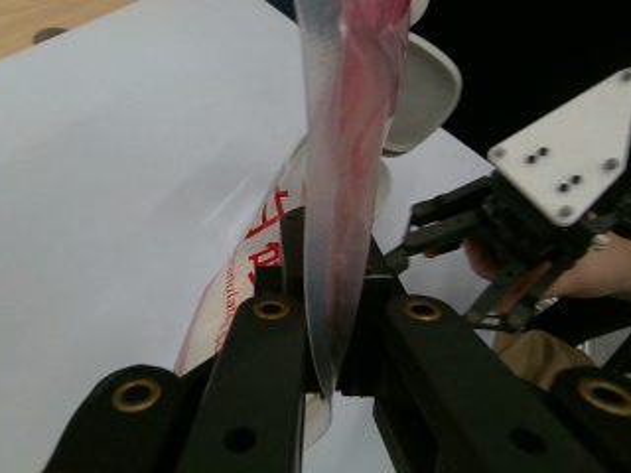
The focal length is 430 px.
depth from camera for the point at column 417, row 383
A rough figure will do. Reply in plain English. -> The point at column 417, row 383 has a depth from the camera of 0.06 meters.
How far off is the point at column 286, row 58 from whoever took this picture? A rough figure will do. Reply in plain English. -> The point at column 286, row 58 is at a depth of 0.51 meters.
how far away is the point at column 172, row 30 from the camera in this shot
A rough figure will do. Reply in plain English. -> The point at column 172, row 30 lies at roughly 0.45 meters from the camera.
